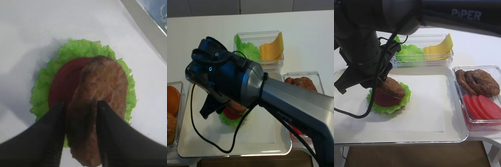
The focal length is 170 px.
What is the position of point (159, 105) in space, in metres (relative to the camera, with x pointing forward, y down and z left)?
(0.243, 0.031, -0.105)

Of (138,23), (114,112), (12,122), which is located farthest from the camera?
(138,23)

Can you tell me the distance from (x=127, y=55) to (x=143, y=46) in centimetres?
2.6

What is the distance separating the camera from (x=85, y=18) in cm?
20.2

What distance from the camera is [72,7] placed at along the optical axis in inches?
7.76

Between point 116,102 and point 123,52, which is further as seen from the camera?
point 123,52

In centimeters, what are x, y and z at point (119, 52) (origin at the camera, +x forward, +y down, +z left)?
(21.9, -4.0, -4.6)

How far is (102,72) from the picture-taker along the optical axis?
0.120 m

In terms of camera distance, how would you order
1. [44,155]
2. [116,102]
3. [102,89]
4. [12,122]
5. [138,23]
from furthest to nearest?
[138,23], [12,122], [116,102], [102,89], [44,155]

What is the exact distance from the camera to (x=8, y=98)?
18.6 cm

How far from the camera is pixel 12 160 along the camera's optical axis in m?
0.051

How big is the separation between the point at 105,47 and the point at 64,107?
0.103m

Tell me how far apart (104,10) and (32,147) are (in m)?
0.188

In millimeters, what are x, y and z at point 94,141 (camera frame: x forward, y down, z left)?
(116, 38, -7)

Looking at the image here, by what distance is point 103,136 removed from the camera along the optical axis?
0.098 metres

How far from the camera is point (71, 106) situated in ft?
0.373

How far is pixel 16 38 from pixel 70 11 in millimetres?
68

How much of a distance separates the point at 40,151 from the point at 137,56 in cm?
19.7

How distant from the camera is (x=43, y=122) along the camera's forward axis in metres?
0.087

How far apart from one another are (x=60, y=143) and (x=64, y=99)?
6.8 centimetres

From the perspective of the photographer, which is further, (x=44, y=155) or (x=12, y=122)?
(x=12, y=122)

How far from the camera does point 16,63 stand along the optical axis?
0.607 ft

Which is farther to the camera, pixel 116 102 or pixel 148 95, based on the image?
pixel 148 95
